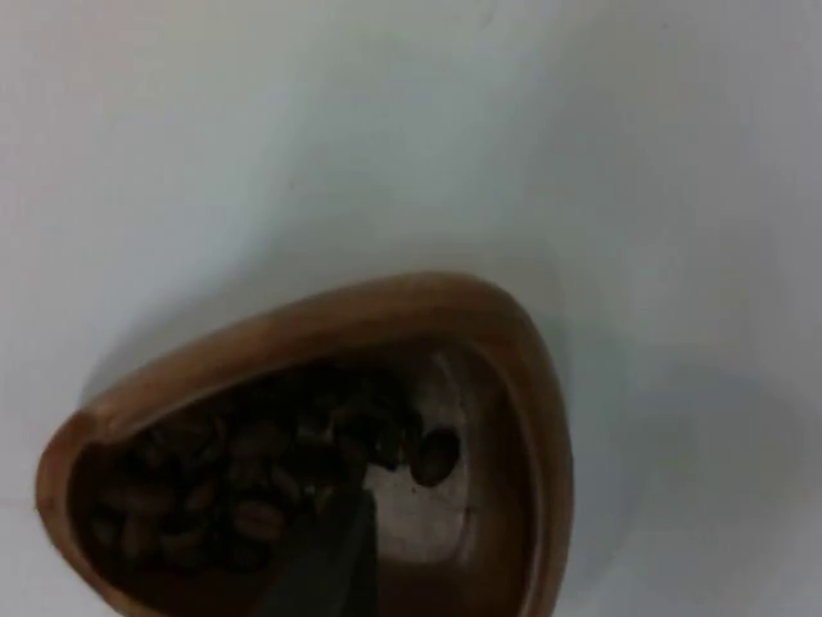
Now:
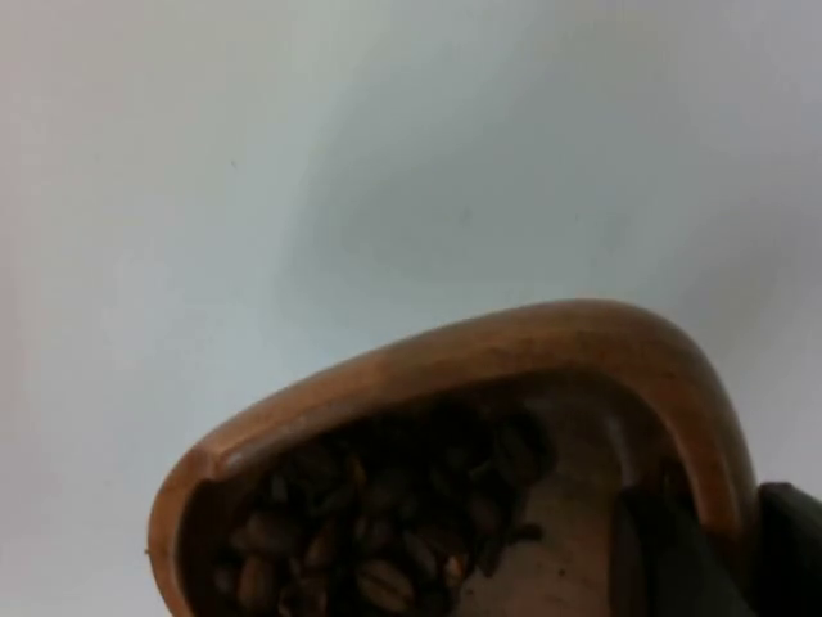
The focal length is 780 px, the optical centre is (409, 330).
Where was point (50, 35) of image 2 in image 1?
out of view
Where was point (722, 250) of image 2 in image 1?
out of view
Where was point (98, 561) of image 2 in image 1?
out of view
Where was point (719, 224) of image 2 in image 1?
out of view
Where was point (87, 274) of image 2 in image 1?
out of view
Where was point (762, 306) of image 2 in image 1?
out of view
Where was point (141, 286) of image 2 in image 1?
out of view
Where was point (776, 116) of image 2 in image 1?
out of view
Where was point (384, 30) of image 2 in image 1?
out of view
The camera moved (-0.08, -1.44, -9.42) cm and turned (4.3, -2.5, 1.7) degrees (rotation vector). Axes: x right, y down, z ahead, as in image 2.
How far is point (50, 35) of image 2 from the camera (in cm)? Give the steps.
Match in image 1: out of view, so can't triangulate
Estimated depth ≈ 24.4 cm
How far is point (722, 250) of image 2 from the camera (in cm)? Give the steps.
Match in image 1: out of view, so can't triangulate
Estimated depth ≈ 24.1 cm
